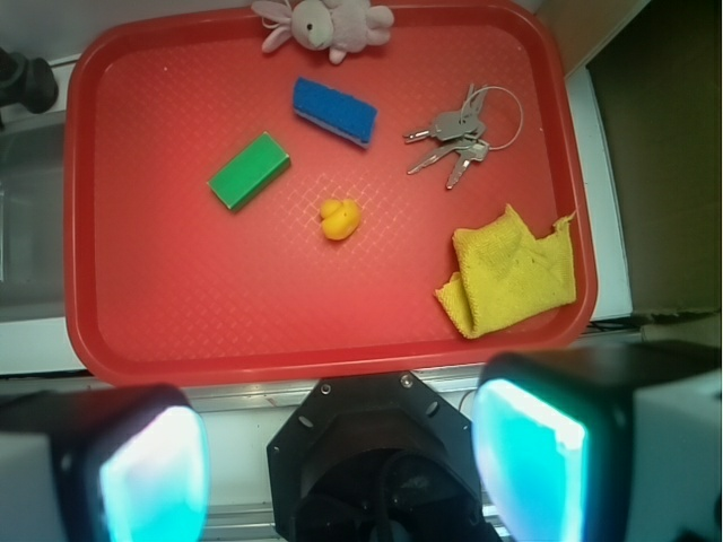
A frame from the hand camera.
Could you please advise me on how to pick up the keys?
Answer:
Grip the thin wire ring or the heads of the keys firmly, then lift slowly so the loose keys can hang freely.
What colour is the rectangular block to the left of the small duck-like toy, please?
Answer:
The block is green.
The pink plush bunny at [322, 23] to the blue sponge at [336, 110], how far? Round it. Tell me briefly.
Answer:
Approximately 7 cm.
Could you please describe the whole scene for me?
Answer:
A tray holds several small items spread out across it, including a soft toy, a sponge, a block, a bunch of keys, a little duck-like toy and a crumpled cloth. Parts of a gripper with glowing, bluish fingertips are visible along the bottom of the view.
